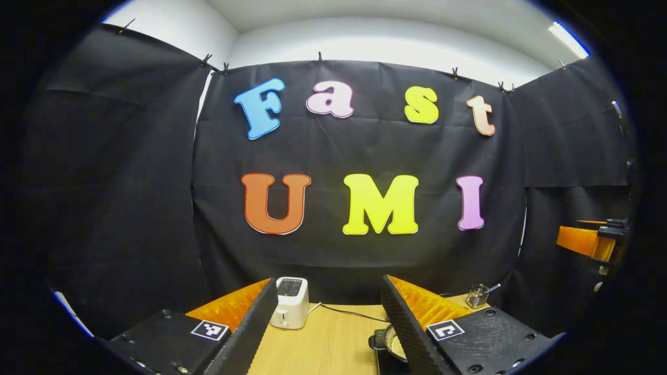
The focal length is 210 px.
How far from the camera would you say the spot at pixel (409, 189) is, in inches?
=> 27 in
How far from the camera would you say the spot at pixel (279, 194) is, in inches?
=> 27 in
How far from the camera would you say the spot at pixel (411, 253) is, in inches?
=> 27 in
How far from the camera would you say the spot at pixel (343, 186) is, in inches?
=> 27 in
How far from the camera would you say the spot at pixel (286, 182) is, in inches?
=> 27 in
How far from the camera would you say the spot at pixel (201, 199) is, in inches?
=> 27 in
